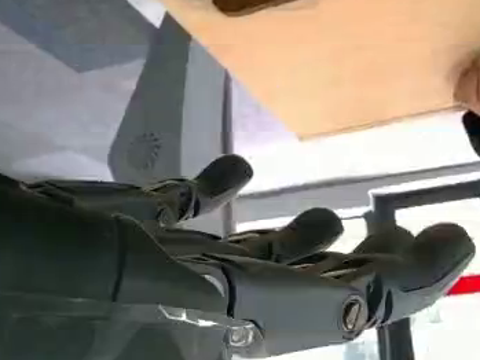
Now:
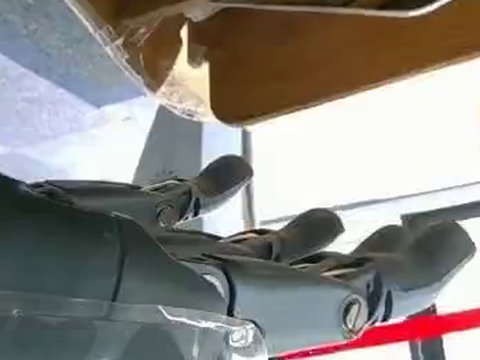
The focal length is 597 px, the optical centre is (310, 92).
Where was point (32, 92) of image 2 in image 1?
[14, 53]
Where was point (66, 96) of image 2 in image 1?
[49, 60]
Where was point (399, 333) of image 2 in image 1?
hidden
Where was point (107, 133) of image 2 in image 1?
[88, 96]
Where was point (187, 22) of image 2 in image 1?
out of view
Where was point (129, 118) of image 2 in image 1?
[109, 84]
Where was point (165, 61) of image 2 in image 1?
out of view
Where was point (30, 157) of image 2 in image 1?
[9, 119]
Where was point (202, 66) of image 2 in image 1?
out of view
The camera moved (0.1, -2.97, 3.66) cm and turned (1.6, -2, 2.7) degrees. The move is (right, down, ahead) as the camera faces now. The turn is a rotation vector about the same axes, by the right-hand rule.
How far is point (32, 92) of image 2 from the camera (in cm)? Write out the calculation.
Same point in image 1: (14, 53)
Lens distortion: small
Corrected for the turn = (14, 53) rotated by (-1.6, 2, -2.7) degrees = (39, 83)
Disparity in y = 83 - 92 = -9 px, too small to triangulate
Depth by eye ≈ 188.8 cm
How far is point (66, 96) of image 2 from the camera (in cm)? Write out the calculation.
Same point in image 1: (49, 60)
Lens distortion: small
Corrected for the turn = (49, 60) rotated by (-1.6, 2, -2.7) degrees = (73, 89)
Disparity in x = 73 - 66 = 7 px, too small to triangulate
Depth by eye ≈ 193.6 cm
